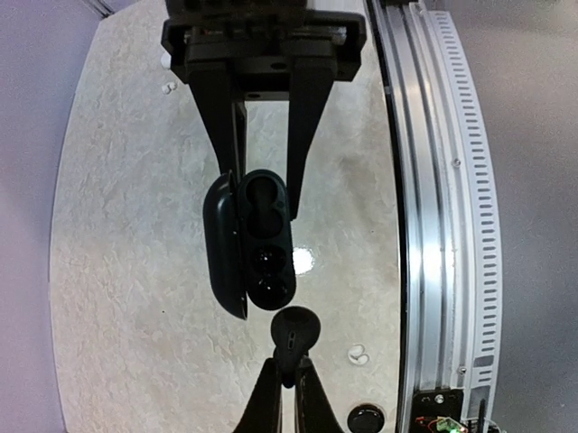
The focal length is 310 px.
how far is the point at x=139, y=374 from the point at x=233, y=79 in real life -> Straight line: 513 millimetres.
How far do you reckon the point at x=294, y=246 is from the point at x=494, y=293? -> They're about 275 millimetres apart.
Give me the depth of the point at x=233, y=79. -> 141 millimetres, roughly.
How much distance separates the camera from the point at x=383, y=181? -> It's roughly 389 millimetres from the lens.
Range to the point at x=24, y=305? -> The point at x=24, y=305 sits about 481 millimetres away.
Kindly provide the distance between the point at x=383, y=181 and the point at x=24, y=305. -> Somewhere around 745 millimetres.
Which is nearer to the camera, would you say: the point at x=139, y=374 or the point at x=494, y=293? -> The nearer one is the point at x=494, y=293.
